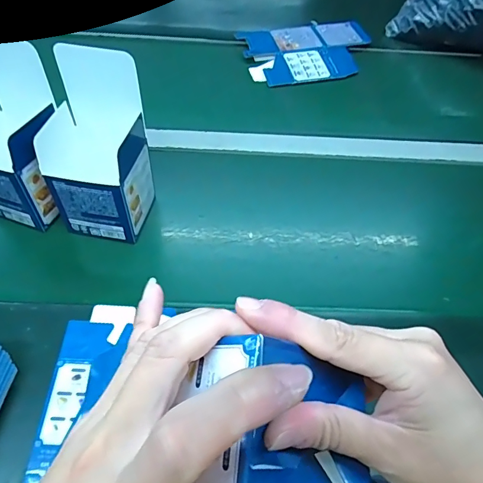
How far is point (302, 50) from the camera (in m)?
0.723
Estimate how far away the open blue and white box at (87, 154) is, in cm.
43.1
